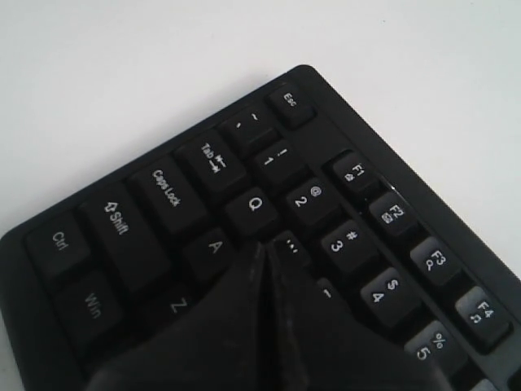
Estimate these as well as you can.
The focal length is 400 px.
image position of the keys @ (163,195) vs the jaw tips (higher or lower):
higher
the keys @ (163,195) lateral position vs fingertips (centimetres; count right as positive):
-3
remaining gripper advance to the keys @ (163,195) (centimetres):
3
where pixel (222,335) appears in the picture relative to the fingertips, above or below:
below
